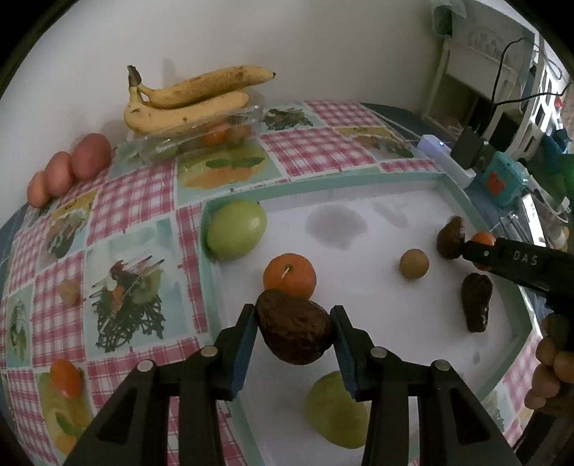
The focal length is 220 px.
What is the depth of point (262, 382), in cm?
12.8
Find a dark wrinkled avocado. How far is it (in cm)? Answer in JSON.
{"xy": [297, 331], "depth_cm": 9.6}
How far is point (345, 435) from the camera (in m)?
0.087
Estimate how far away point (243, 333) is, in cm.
9.2
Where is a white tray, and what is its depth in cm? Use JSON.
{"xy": [387, 214], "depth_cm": 21.5}
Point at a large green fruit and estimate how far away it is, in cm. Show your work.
Pixel: (236, 228)
Endpoints: (219, 209), (253, 248)
Size in the image = √((253 − 219)² + (248 − 209)²) = 52 px
Actual size ≈ 3.8 cm
Depth = focal length × actual size / size in the image = 220 × 3.8 / 52 = 16.1 cm
